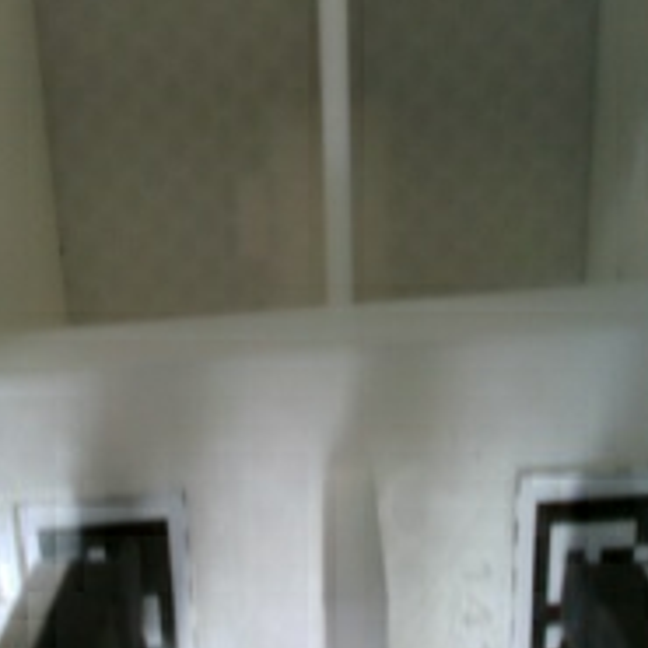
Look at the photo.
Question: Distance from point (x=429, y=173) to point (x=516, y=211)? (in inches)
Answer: about 0.9 inches

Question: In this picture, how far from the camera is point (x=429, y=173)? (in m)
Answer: about 0.130 metres

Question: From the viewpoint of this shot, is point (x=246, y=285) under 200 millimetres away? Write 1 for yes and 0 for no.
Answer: 1

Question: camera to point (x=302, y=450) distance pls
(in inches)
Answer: about 3.3 inches

